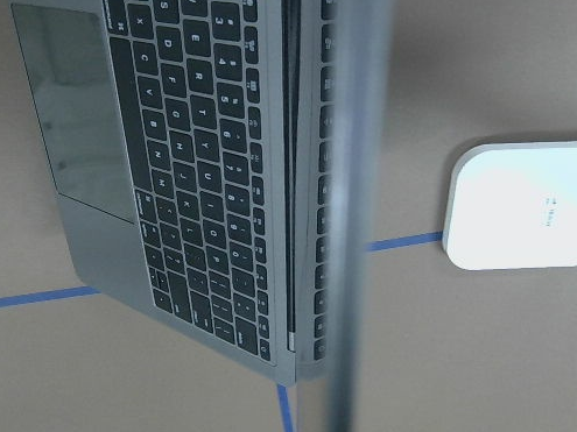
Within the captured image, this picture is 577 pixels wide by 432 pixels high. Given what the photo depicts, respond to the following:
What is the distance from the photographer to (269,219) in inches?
10.46

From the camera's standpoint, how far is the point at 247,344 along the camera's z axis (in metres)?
0.320

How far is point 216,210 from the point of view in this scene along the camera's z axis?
0.286m

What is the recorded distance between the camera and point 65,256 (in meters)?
0.492

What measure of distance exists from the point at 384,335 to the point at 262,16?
412mm

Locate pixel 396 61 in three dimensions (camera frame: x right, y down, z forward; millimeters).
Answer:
(86, -123, 428)

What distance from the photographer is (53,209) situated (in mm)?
468

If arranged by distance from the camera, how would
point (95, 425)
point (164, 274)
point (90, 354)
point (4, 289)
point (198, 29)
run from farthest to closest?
point (95, 425), point (90, 354), point (4, 289), point (164, 274), point (198, 29)

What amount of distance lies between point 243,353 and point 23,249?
270 millimetres

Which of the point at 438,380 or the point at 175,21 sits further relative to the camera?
the point at 438,380

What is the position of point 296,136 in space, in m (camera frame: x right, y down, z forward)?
(0.004, -0.035, 0.239)

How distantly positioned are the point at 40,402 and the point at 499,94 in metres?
0.542

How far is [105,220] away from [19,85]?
0.489 feet

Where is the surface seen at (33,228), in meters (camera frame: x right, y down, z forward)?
(-0.227, 0.011, 0.475)

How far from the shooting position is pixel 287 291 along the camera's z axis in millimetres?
284

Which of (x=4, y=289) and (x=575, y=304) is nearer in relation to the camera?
(x=4, y=289)

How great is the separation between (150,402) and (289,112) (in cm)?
45.0

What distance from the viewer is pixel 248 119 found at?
0.804 ft

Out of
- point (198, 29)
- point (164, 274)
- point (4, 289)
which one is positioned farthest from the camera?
point (4, 289)

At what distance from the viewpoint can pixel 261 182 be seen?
25.8cm

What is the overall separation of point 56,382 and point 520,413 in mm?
510

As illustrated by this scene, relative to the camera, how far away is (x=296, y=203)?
0.846 ft

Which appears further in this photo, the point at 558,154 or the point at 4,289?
the point at 4,289
